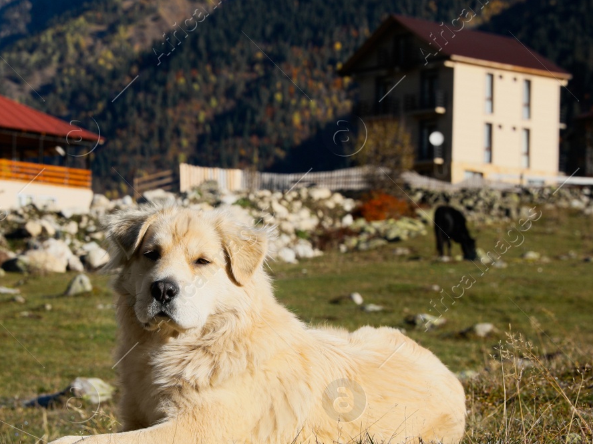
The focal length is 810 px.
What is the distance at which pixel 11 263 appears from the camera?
27310 mm

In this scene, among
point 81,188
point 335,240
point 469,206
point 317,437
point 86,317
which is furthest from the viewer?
point 81,188

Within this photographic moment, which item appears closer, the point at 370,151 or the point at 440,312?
the point at 440,312

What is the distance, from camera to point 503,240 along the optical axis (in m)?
31.6

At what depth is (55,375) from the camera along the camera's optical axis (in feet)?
39.8

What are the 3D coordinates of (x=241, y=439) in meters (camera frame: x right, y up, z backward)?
(-0.34, -1.36, -4.97)

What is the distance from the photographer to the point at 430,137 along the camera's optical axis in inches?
2337

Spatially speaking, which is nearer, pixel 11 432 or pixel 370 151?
pixel 11 432

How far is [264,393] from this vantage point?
5175 millimetres

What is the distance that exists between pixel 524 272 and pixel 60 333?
14.2 metres

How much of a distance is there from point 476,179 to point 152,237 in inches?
1816

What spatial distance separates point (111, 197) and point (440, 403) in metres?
60.0

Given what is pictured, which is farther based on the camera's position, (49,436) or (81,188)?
(81,188)

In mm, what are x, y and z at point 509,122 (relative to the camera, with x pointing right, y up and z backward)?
(15341, 7169, -60976)

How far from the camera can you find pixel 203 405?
488 centimetres

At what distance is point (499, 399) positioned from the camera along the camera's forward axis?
7.59 metres

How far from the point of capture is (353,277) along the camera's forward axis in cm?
2320

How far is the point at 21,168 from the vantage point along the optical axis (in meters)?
47.4

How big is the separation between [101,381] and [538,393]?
20.0 feet

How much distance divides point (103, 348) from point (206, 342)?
32.6 feet

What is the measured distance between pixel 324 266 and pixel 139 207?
20.5 metres

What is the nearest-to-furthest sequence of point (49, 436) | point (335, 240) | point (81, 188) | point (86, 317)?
point (49, 436)
point (86, 317)
point (335, 240)
point (81, 188)

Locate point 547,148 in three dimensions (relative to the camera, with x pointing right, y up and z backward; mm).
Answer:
(18530, 5399, -62632)
